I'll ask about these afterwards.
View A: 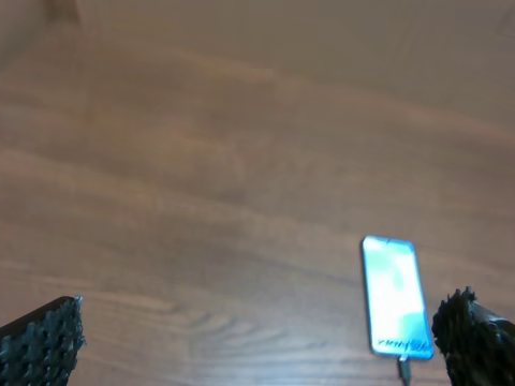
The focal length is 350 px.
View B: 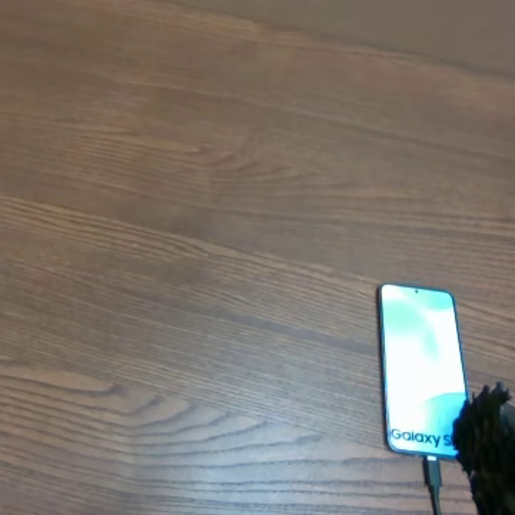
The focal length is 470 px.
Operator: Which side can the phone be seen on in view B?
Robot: right
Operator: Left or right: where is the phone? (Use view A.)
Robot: right
